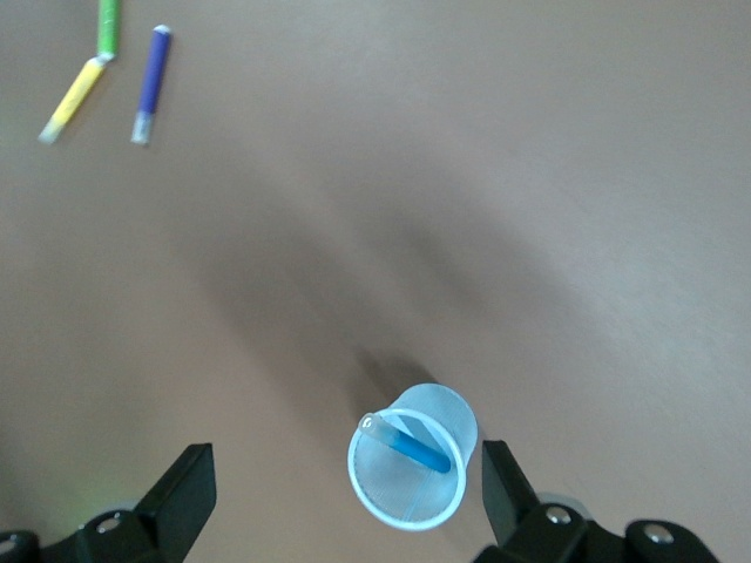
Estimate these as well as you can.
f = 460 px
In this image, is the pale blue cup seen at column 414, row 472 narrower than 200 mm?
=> Yes.
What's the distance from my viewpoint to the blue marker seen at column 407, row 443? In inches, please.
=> Roughly 14.0 in.
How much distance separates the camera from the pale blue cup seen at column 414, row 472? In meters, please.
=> It's 0.397 m away.
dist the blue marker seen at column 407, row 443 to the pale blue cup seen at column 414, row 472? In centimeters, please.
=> It comes to 5.7 cm.
